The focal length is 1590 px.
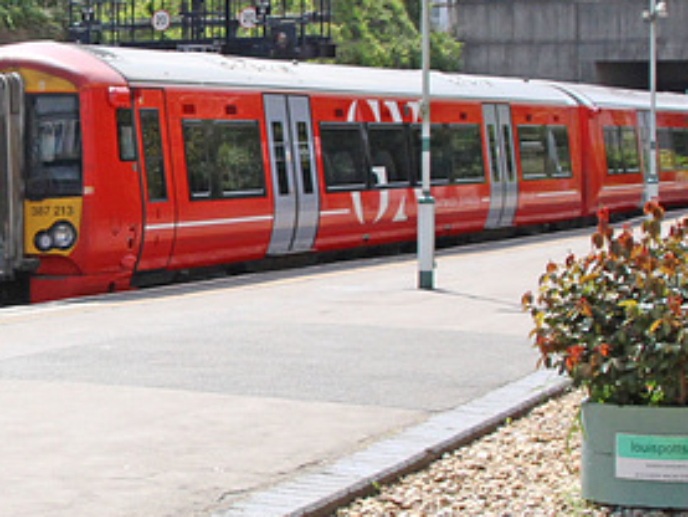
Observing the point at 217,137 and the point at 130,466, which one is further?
the point at 217,137

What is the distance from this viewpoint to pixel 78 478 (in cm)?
761

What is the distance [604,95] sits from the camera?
34.4 metres

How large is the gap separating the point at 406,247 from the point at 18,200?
33.9 ft

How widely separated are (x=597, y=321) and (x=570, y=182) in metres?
23.7

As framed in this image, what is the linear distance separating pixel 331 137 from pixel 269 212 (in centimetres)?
224

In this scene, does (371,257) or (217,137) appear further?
(371,257)

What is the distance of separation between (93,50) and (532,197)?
12.5 meters

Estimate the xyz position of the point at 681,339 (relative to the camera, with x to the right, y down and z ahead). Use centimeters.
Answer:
(145, 35, 686)

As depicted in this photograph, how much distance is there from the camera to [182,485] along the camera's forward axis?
754cm

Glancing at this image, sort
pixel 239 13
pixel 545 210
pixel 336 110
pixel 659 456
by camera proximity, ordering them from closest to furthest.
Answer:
1. pixel 659 456
2. pixel 336 110
3. pixel 545 210
4. pixel 239 13

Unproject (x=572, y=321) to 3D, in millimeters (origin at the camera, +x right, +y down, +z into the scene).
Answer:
(1046, 289, 7302)

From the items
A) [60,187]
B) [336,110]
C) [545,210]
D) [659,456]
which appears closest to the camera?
[659,456]

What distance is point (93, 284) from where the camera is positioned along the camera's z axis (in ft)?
55.0

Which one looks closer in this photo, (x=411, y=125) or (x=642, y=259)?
(x=642, y=259)

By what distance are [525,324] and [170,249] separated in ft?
17.3

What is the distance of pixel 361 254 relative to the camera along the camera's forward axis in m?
25.2

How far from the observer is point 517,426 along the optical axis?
31.2 feet

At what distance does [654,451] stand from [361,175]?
15811 mm

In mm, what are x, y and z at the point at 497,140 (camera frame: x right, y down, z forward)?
(2656, -2036, 27401)

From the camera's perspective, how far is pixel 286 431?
8986 millimetres

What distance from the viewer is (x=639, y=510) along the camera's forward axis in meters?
7.18

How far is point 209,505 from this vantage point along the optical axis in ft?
23.6
